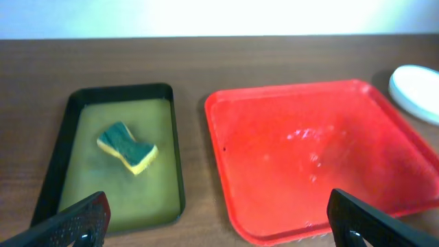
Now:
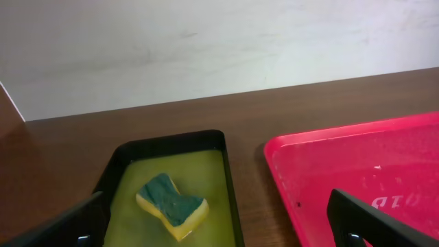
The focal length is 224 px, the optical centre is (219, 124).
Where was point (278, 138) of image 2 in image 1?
[217, 94]
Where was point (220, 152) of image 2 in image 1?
[168, 102]
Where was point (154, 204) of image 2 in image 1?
[114, 148]
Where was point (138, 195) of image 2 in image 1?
[98, 140]
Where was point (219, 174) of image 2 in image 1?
[166, 122]
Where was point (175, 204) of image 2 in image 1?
[131, 149]
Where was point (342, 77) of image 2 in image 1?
[283, 33]
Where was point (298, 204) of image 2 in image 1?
[224, 149]
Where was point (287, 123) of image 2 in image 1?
[228, 78]
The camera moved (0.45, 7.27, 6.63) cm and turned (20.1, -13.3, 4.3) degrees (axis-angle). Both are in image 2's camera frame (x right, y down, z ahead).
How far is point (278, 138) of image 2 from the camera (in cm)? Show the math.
In image 1: (217, 94)
Lens distortion: small
With the camera's turn undone = (217, 94) rotated by (-20.1, 13.3, -4.3) degrees = (271, 172)
Parallax in y = 172 − 138 = 34 px
Pixels from centre = 172 − 124 = 48 px
Depth = (focal length × move down − pixels from centre × move ahead) ÷ parallax = (224 × 7.27 − 48 × 6.63) ÷ 34 = (1628.48 − 318.24) ÷ 34 = 1310.24 ÷ 34 = 38.5 cm
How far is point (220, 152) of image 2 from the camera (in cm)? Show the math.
In image 1: (168, 102)
Lens distortion: small
With the camera's turn undone = (168, 102) rotated by (-20.1, 13.3, -4.3) degrees = (222, 184)
Parallax in y = 184 − 152 = 32 px
Pixels from centre = 184 − 124 = 60 px
Depth = (focal length × move down − pixels from centre × move ahead) ÷ parallax = (224 × 7.27 − 60 × 6.63) ÷ 32 = (1628.48 − 397.8) ÷ 32 = 1230.68 ÷ 32 = 38.5 cm
